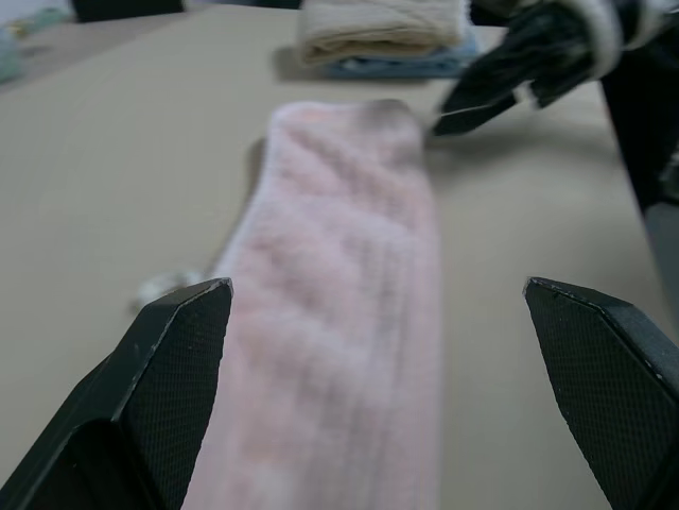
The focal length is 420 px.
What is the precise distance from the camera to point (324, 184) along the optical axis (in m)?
0.29

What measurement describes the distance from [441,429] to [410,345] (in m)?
0.04

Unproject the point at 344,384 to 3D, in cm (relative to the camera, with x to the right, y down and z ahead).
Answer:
(0.2, 5.3, 17.5)

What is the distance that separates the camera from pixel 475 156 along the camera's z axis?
314 millimetres

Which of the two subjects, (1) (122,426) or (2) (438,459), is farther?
(2) (438,459)

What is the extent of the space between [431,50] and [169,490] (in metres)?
0.45

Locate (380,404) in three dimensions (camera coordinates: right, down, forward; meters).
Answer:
(0.016, 0.059, 0.169)

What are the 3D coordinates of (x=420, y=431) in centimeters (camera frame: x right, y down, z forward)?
(3.1, 6.7, 16.0)

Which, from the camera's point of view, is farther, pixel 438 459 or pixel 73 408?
pixel 438 459

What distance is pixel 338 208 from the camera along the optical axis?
266 millimetres

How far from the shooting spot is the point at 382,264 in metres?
0.23

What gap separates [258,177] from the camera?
11.44 inches

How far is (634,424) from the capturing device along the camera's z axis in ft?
0.21

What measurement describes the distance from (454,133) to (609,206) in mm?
115

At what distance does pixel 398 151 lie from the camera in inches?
12.50

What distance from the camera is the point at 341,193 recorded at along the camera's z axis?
0.28 meters

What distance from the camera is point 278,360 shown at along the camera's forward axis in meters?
0.18

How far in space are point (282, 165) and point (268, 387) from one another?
0.570ft

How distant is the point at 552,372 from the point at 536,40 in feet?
0.86

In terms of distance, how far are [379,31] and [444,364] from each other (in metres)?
0.35

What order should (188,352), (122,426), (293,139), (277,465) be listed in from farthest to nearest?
(293,139), (277,465), (188,352), (122,426)

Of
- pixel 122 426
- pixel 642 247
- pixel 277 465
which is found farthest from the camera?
pixel 642 247

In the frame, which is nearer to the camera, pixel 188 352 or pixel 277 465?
pixel 188 352
